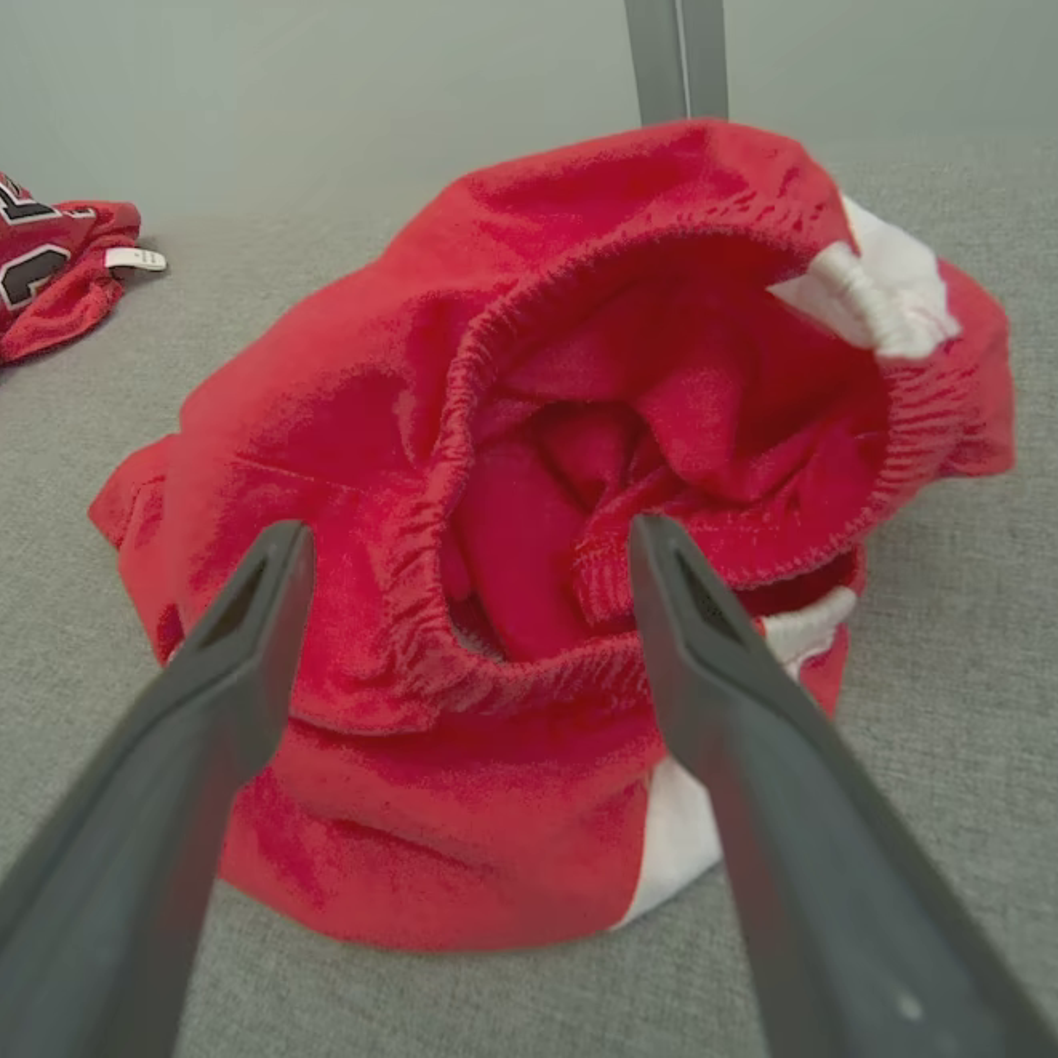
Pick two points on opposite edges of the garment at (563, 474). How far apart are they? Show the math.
Physical size ≈ 19.0 cm
Edges: (242, 887), (809, 158)
Size in the image = sqrt((809 - 242)^2 + (887 - 158)^2) = 924 px
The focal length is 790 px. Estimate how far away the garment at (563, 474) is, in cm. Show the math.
Distance = focal length * physical size / size in the image = 790 * 19.0 / 924 = 16.2 cm
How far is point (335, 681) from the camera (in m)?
0.151
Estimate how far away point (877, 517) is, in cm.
13.6
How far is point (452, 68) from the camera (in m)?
0.707
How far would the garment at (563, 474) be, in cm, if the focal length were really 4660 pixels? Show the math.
Distance = focal length * physical size / size in the image = 4660 * 19.0 / 924 = 95.8 cm
